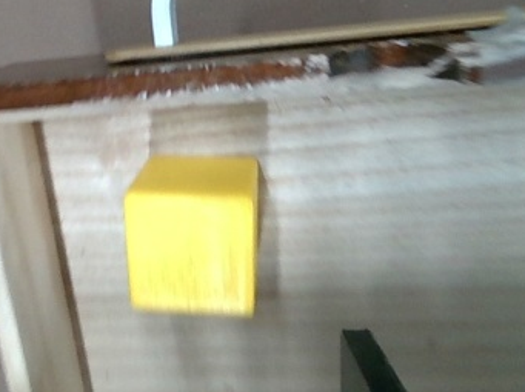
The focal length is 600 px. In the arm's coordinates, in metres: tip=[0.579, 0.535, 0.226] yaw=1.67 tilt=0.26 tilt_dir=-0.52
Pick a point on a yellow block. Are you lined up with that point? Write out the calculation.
Yellow block: at (190, 206)
Where the gripper would land: (200, 230)
Offset right in the picture ≈ -0.004 m
Offset up in the picture ≈ 0.009 m
Picture right, in the arm's axes = (cos(yaw), sin(yaw)) = (cos(1.67), sin(1.67)) = (-0.099, 0.995)
Picture up, in the arm's axes = (-sin(yaw), cos(yaw)) = (-0.995, -0.099)
Move = offset right · picture right + offset up · picture up = -0.004 · (-0.099, 0.995) + 0.009 · (-0.995, -0.099) = (-0.009, -0.005) m
Goal = tip + move = (0.579, 0.535) + (-0.009, -0.005) = (0.570, 0.530) m
Length of the move = √((-0.009)² + (-0.005)²) = 0.010 m
Lined up (within 0.02 m)? 0.010 < 0.02, so yes
